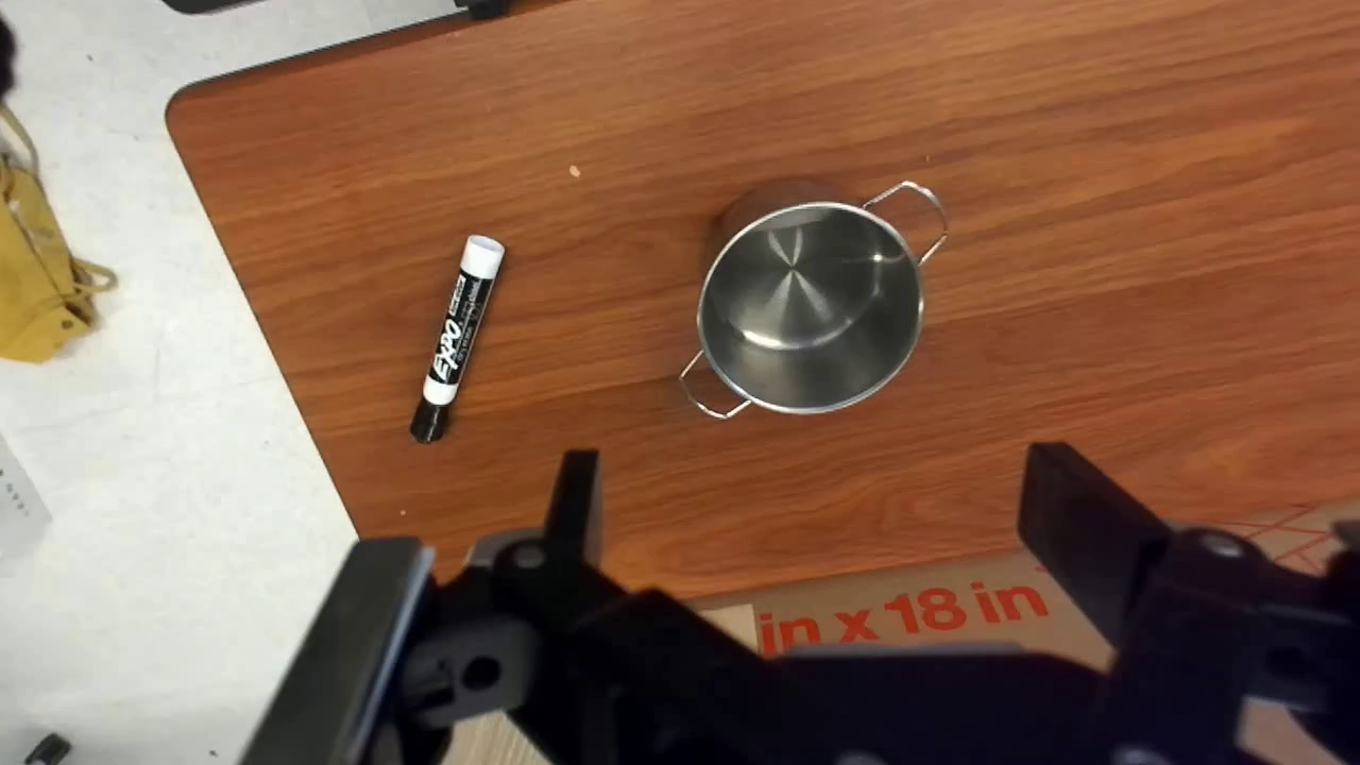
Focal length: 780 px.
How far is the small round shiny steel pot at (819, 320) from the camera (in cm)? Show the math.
Real size ≈ 10.0 cm
Edges: (708, 273), (921, 327)
Apparent size = √((921 - 708)² + (327 - 273)²) = 220 px
Depth = focal length · real size / apparent size = 780 · 10.0 / 220 = 35.5 cm
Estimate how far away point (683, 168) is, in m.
0.37
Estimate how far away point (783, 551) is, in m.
0.46
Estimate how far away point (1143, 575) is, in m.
0.12
